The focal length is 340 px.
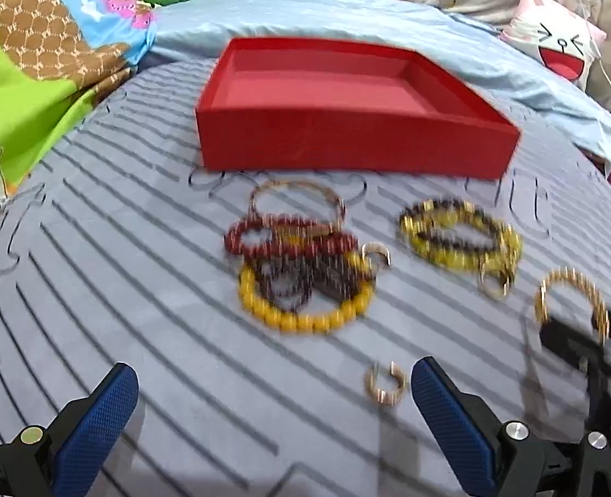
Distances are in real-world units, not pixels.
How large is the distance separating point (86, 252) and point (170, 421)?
4.51 inches

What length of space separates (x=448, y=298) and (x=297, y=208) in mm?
103

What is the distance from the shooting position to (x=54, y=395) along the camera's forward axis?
109 millimetres

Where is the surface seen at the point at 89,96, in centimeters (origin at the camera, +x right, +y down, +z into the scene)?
(-27.1, -20.3, 33.4)

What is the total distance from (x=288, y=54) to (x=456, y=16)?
1116mm

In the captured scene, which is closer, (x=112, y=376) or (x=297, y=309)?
(x=112, y=376)

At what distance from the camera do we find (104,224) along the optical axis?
18.3 cm

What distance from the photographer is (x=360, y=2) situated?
88.2 centimetres

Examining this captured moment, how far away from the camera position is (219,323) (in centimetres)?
14.7

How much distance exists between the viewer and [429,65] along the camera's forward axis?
33.8cm

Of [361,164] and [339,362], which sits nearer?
[339,362]

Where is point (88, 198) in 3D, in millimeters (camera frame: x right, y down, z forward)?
(-151, -38, 198)

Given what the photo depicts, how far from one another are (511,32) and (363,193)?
1.25 metres

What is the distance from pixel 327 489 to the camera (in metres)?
0.10

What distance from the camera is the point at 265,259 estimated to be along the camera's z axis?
16.2 cm

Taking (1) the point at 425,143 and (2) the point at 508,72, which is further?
(2) the point at 508,72

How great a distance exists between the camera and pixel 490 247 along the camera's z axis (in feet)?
0.64

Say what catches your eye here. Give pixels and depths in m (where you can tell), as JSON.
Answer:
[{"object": "red tray", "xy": [353, 150], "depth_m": 0.217}, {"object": "bracelets", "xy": [299, 265]}, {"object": "small earring", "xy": [386, 383], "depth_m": 0.134}]
